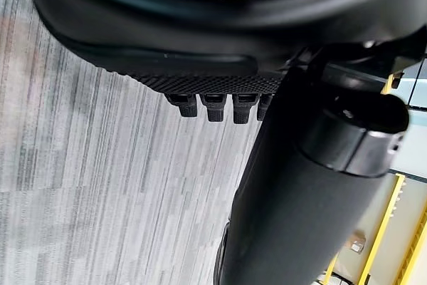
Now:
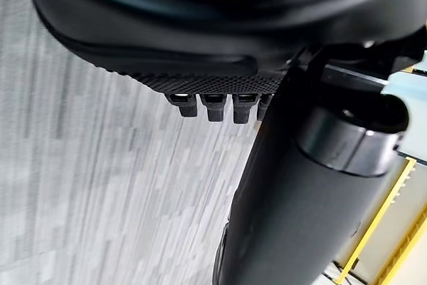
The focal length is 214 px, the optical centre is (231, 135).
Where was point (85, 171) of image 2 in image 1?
[150, 212]
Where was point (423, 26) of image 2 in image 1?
on the gripper
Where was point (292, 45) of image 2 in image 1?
on the gripper
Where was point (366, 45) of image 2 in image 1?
on the gripper
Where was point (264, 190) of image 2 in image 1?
on the gripper
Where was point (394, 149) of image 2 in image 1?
on the gripper
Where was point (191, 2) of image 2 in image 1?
on the gripper
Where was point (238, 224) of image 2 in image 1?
on the gripper
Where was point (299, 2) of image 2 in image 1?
on the gripper
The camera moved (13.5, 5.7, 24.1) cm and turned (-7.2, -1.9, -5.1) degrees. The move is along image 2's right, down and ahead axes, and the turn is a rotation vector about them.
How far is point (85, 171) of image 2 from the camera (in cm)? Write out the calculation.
In image 1: (150, 212)
Lens distortion: small
Corrected for the turn = (150, 212) rotated by (7.2, 1.9, 5.1) degrees = (156, 175)
Parallax in x = 156 − 85 = 71 px
Pixels from centre = 156 − 231 = -75 px
Depth = (focal length × move right − pixels from centre × move ahead) / parallax = (214 × 13.5 − (-75) × 24.1) / 71 = (2889 − (-1807.5)) / 71 = 4696.5 / 71 = 66.1 cm
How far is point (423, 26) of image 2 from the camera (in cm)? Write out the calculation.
In image 1: it moves with the camera, so can't triangulate
Depth ≈ 4.9 cm
